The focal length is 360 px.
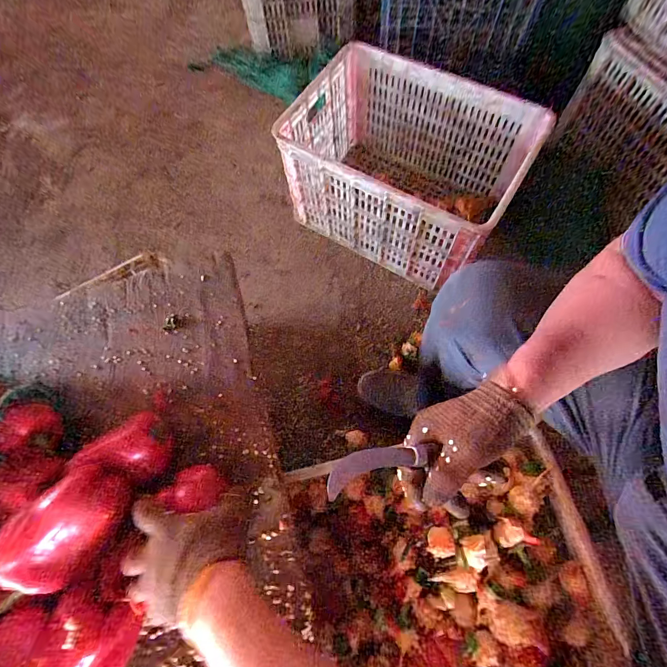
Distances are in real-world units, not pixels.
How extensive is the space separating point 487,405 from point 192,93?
1.462 meters

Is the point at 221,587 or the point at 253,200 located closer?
the point at 221,587

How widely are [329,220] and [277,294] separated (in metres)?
0.249

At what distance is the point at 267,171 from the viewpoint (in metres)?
1.184

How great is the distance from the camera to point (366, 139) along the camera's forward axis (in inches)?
45.39

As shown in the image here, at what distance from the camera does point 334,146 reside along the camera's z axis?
1.106 metres

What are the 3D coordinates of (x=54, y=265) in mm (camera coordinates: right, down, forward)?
(-843, -205, 1079)

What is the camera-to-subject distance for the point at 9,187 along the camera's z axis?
1126mm

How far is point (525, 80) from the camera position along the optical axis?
1.093m

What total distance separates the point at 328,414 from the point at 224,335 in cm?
39.2

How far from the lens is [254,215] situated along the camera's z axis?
1156 millimetres

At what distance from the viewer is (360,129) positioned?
1.123 m

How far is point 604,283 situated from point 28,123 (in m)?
1.797

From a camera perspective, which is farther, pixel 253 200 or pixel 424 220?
pixel 253 200

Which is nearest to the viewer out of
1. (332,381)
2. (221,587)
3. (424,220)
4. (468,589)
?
(221,587)

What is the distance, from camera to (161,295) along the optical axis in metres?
0.575

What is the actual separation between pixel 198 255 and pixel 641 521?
1130 mm

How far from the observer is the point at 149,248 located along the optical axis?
1.065m

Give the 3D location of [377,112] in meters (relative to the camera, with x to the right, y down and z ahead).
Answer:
(0.131, -0.666, 1.076)

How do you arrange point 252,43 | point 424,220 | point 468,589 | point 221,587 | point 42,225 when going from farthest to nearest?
point 252,43, point 42,225, point 424,220, point 468,589, point 221,587

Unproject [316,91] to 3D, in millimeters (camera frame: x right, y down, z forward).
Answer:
(-45, -619, 914)

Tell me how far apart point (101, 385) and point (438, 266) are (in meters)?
0.717

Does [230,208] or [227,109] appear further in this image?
[227,109]
